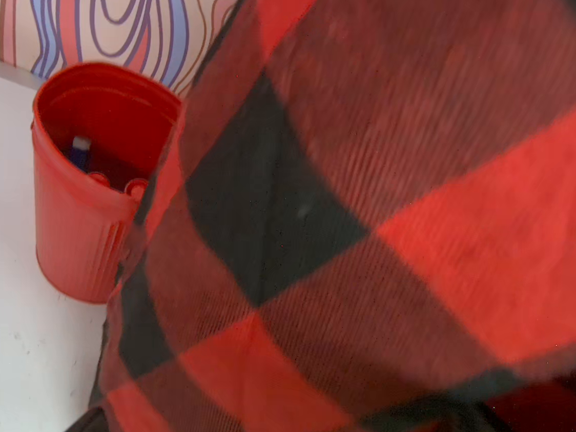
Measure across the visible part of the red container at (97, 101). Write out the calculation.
Physical span ≈ 16.8 cm
Edges: (43, 273), (121, 67)
Apparent span = √((121 - 43)² + (273 - 67)²) = 220 px
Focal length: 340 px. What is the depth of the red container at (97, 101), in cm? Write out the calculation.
Distance from the camera = focal length × physical span / apparent span = 340 × 16.8 / 220 = 26.0 cm
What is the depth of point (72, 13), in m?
0.359
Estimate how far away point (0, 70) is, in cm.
37.9
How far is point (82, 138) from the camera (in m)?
0.268
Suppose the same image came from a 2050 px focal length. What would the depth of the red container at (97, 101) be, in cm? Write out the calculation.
Distance from the camera = focal length × physical span / apparent span = 2050 × 16.8 / 220 = 156.5 cm
